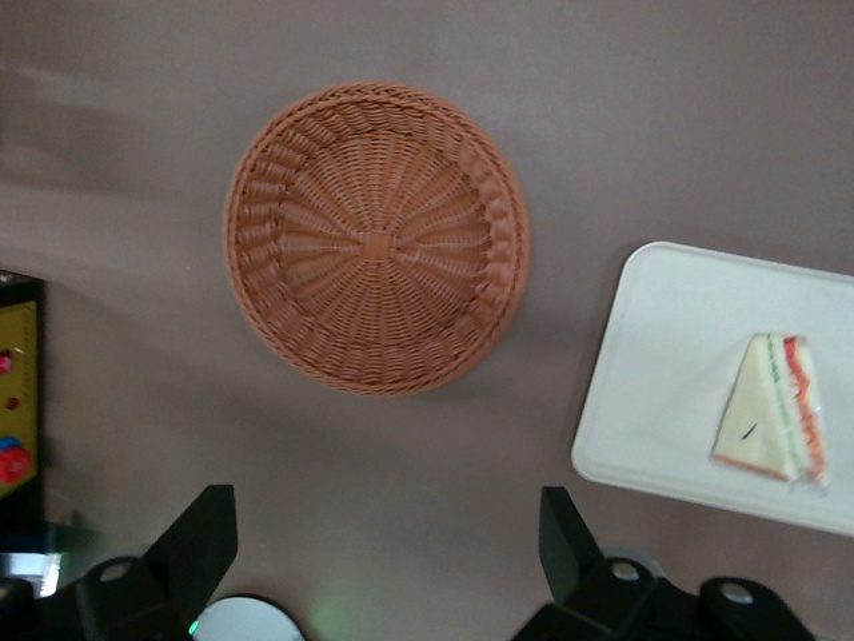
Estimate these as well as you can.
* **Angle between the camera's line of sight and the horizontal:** 75°
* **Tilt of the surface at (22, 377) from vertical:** 1°
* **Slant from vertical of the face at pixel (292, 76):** 90°
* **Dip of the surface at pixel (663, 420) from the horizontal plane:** 0°
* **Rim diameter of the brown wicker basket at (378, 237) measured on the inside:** 27.5 cm
